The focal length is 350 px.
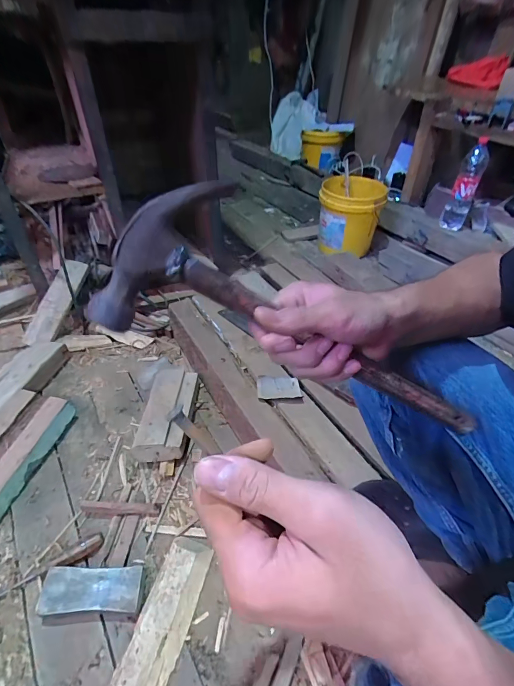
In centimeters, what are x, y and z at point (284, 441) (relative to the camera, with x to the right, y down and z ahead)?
(5.7, 20.2, 71.5)

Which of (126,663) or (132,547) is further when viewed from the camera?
(132,547)

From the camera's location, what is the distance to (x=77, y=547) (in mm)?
650

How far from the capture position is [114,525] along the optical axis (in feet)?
2.279

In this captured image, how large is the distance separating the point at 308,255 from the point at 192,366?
2.547ft

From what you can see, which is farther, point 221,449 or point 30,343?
point 30,343

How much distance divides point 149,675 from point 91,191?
1.135 meters

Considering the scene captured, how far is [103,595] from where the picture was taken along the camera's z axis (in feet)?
1.912

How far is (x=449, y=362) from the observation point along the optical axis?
35.3 centimetres

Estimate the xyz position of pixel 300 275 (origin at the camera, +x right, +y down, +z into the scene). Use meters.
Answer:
(0.163, -0.254, 1.312)

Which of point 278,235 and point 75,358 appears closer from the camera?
point 75,358

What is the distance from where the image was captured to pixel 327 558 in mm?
137

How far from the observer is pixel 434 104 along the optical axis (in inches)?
50.49

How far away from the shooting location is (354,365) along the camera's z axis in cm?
26.7

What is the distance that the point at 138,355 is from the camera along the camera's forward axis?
3.441 feet

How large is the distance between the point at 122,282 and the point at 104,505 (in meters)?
0.625

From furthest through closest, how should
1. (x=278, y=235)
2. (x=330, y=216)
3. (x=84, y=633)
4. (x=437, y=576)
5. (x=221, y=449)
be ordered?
(x=278, y=235) > (x=330, y=216) > (x=221, y=449) > (x=84, y=633) > (x=437, y=576)

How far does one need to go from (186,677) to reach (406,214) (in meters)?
1.644

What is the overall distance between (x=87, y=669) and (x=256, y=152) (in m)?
2.612

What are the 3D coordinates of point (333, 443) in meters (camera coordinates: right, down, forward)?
(0.154, 0.204, 0.704)

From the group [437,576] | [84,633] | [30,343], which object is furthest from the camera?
[30,343]

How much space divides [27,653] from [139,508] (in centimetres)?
25.6

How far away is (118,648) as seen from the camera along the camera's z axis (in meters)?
0.560
